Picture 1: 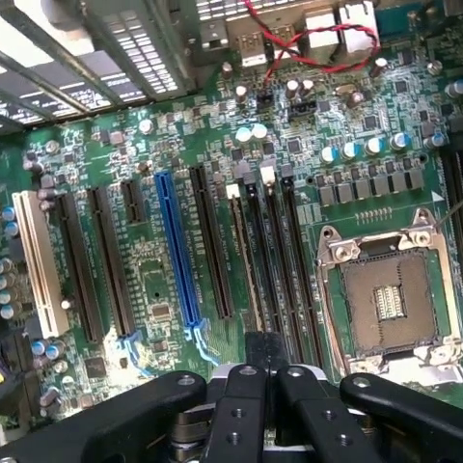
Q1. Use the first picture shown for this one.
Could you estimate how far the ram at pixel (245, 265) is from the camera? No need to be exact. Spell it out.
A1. Twenty-two centimetres.

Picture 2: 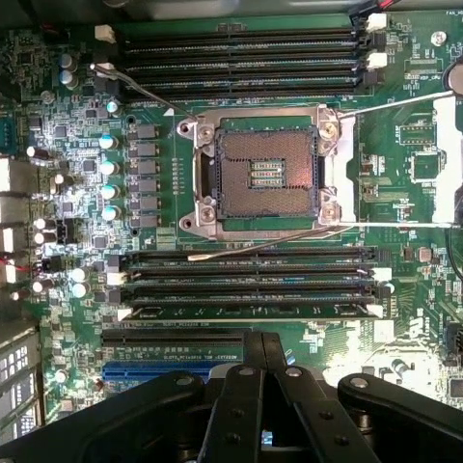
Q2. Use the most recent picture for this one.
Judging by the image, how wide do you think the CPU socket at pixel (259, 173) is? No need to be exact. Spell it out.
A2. Six centimetres.

